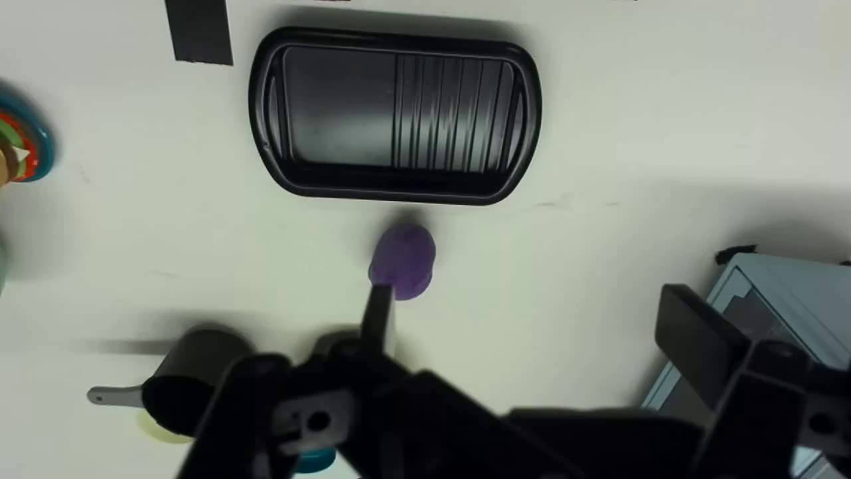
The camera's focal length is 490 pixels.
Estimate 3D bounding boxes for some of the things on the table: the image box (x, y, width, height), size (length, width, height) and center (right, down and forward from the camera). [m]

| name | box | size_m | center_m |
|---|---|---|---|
| black loaf pan | [249, 27, 292, 178] | [0.250, 0.148, 0.025] | [-0.027, -0.109, 0.447] |

